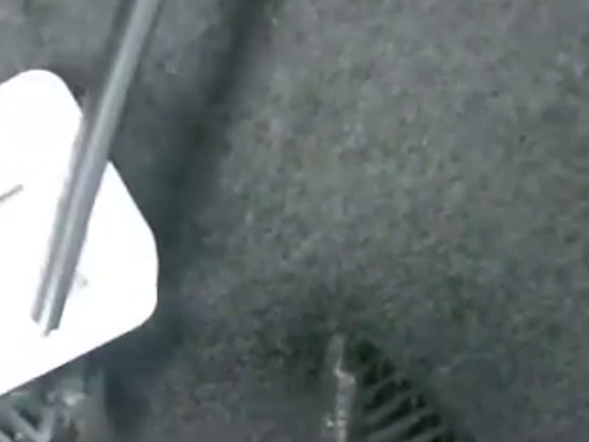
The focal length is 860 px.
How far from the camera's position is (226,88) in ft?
0.351

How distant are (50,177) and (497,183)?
56mm

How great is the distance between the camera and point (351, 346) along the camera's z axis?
0.116 metres

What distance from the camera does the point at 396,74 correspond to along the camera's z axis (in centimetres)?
10.9

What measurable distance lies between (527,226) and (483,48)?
2.3 cm

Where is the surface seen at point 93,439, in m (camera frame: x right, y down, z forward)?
(-0.028, 0.031, 0.117)

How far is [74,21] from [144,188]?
2.2 cm

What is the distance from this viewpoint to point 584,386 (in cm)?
12.3

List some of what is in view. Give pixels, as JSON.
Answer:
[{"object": "thin black cable", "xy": [131, 46]}]

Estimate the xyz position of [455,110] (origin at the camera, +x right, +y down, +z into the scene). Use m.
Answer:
(0.020, -0.013, 0.111)

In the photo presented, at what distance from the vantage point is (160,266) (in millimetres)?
112

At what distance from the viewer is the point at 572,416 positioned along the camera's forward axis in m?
0.124

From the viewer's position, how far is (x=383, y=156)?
111 millimetres

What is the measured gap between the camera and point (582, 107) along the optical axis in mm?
112
